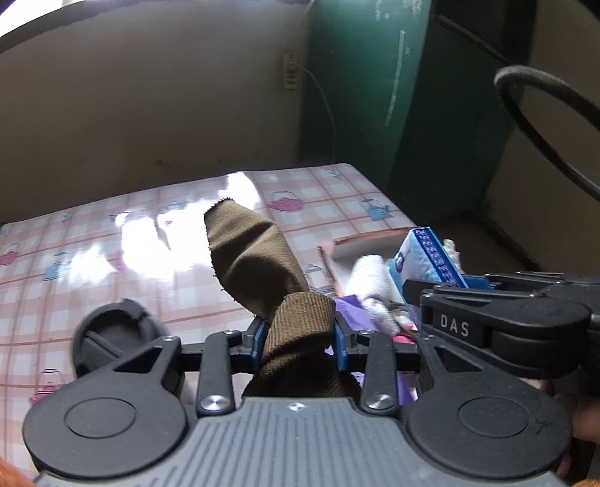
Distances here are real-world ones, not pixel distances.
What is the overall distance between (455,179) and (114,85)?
52.54 inches

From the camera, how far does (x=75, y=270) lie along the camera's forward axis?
0.33 metres

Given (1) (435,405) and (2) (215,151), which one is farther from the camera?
(2) (215,151)

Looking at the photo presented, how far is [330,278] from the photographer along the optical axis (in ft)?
1.21

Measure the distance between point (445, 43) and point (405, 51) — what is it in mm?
122

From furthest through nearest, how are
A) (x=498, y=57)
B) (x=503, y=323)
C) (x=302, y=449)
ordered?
(x=498, y=57), (x=503, y=323), (x=302, y=449)

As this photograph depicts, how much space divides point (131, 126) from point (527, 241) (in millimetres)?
1837

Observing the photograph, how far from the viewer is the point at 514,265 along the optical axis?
1.10m

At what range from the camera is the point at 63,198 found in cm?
80.9

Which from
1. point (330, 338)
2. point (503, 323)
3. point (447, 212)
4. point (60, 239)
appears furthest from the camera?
point (447, 212)

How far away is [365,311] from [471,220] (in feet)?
4.44

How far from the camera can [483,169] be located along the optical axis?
1011 mm

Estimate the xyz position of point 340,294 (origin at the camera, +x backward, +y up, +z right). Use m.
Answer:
(-0.345, -0.050, 0.051)

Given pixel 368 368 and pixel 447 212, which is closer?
pixel 368 368

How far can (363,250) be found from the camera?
0.41 meters

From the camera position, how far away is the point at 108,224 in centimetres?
41.0

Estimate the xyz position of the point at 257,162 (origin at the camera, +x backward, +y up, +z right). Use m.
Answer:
(-1.212, 0.421, -0.194)

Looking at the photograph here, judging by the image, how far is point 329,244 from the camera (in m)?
0.41

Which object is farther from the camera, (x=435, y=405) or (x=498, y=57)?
(x=498, y=57)

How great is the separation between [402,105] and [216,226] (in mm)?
720

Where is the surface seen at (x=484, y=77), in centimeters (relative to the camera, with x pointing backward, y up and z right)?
(-64.3, 60.3, 62.7)

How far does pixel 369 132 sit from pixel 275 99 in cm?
46.3

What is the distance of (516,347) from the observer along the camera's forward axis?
69mm
